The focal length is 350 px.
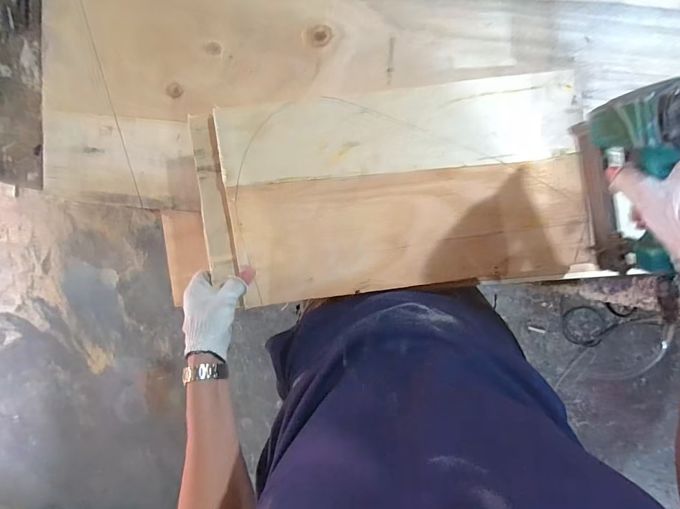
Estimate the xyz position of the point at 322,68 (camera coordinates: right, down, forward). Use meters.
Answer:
(-0.025, -0.289, 0.555)

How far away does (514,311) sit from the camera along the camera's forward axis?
4.204ft

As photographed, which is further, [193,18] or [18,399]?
[18,399]

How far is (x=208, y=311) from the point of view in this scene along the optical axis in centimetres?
48.0

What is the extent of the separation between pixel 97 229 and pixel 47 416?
0.838 meters

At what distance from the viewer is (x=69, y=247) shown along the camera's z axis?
136.8 cm

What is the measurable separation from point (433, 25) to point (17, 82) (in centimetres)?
67.2

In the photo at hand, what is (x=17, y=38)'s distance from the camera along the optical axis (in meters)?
0.603

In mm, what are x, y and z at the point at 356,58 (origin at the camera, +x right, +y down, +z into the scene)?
(27, -302, 548)

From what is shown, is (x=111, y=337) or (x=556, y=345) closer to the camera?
(x=556, y=345)

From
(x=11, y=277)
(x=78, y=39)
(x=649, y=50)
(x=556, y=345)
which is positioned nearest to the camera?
(x=649, y=50)

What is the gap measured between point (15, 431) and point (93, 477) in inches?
14.25

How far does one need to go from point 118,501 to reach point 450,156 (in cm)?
194.2

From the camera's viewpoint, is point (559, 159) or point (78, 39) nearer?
point (559, 159)

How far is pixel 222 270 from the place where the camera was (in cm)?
53.7

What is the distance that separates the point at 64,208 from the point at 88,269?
0.233 metres

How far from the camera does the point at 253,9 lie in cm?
55.7

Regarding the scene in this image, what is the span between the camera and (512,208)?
1.676 ft

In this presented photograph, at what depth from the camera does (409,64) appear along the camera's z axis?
541mm

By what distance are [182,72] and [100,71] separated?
126 mm

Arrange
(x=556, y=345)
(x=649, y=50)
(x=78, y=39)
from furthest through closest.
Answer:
(x=556, y=345), (x=78, y=39), (x=649, y=50)

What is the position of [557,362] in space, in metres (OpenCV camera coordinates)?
(0.807, 0.400, 1.253)

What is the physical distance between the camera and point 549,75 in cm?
49.8
